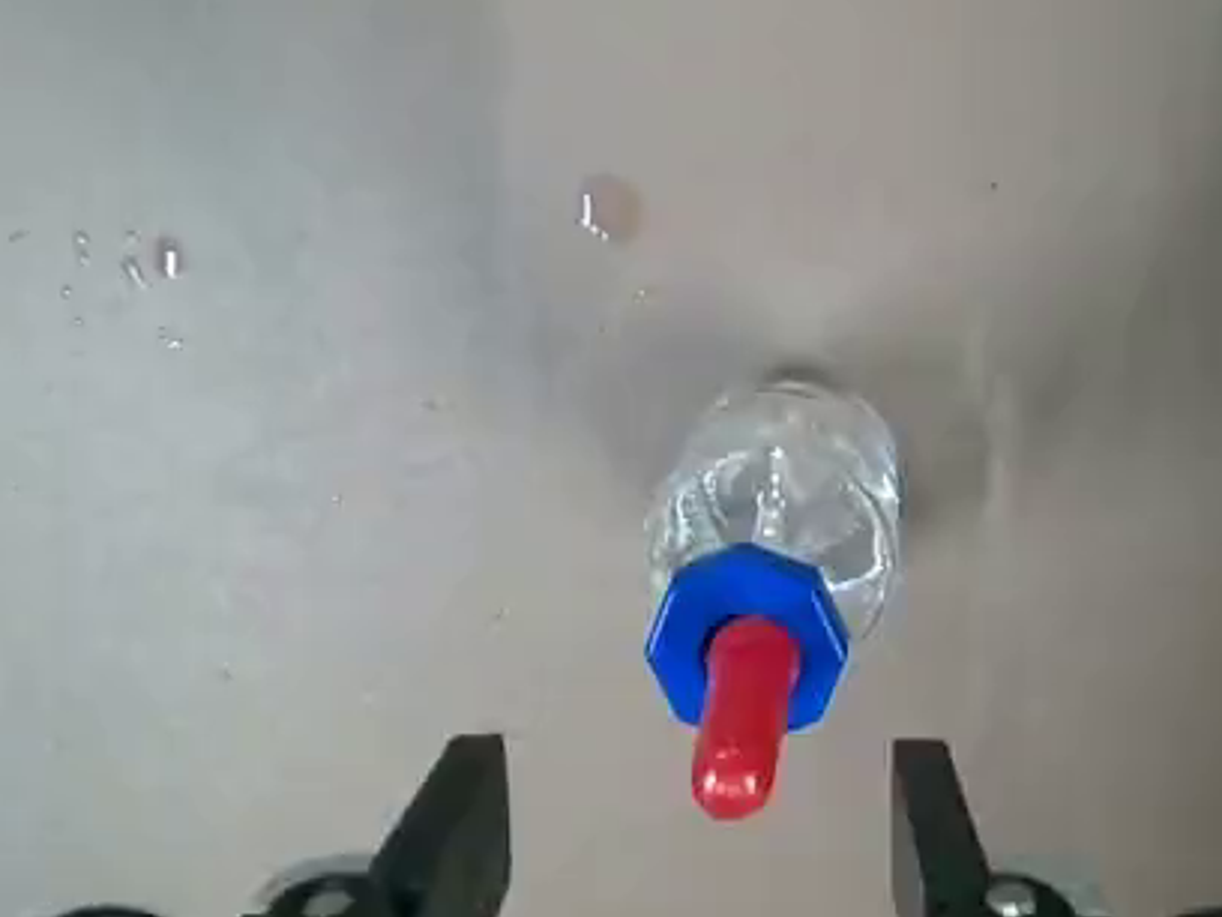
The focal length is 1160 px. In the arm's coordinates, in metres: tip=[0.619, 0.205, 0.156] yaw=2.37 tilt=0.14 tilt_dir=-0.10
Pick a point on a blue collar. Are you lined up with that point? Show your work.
Blue collar: at (780, 582)
Where the gripper would land: (734, 688)
Error right in the picture ≈ 0.005 m
Error up in the picture ≈ 0.009 m
Picture right, in the arm's axes = (cos(yaw), sin(yaw)) = (cos(2.37), sin(2.37)) = (-0.717, 0.697)
Picture up, in the arm's axes = (-sin(yaw), cos(yaw)) = (-0.697, -0.717)
Move = error right × picture right + error up × picture up = 0.005 × (-0.717, 0.697) + 0.009 × (-0.697, -0.717) = (-0.010, -0.003) m
New position = tip + move = (0.619, 0.205) + (-0.010, -0.003) = (0.609, 0.202) m
Distance to move = √((-0.010)² + (-0.003)²) = 0.010 m
Lined up (within 0.02 m)? 0.010 < 0.02, so yes
